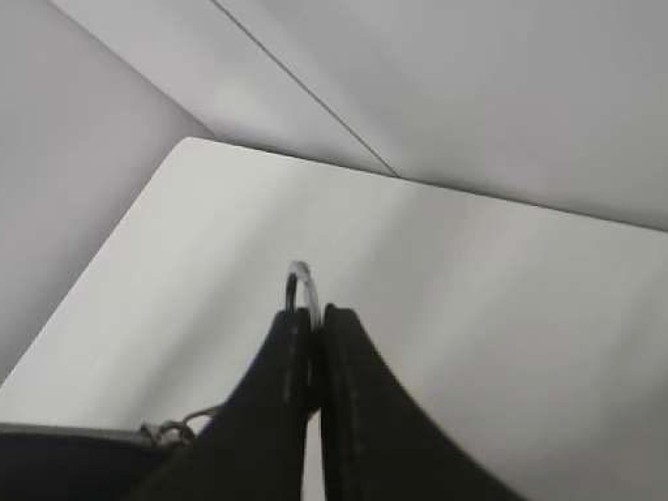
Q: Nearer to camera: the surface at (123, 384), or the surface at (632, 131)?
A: The surface at (632, 131)
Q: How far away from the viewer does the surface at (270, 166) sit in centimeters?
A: 45.5 cm
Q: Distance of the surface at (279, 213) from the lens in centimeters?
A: 41.2 cm
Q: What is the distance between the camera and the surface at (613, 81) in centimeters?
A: 17.0 cm
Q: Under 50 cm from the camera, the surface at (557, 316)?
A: Yes
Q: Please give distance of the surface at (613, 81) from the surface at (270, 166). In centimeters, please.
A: 30.9 cm
